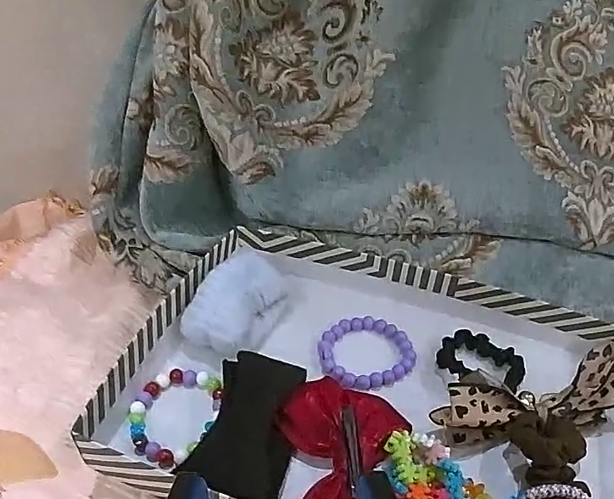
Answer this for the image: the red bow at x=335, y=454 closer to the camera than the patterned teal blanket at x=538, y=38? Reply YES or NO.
YES
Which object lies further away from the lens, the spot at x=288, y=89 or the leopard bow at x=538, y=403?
spot at x=288, y=89
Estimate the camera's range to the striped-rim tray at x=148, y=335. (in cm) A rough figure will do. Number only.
32
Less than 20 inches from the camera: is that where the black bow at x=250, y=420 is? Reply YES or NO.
YES
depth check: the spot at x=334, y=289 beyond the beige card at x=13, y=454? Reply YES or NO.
YES
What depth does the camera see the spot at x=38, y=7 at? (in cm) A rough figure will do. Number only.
44
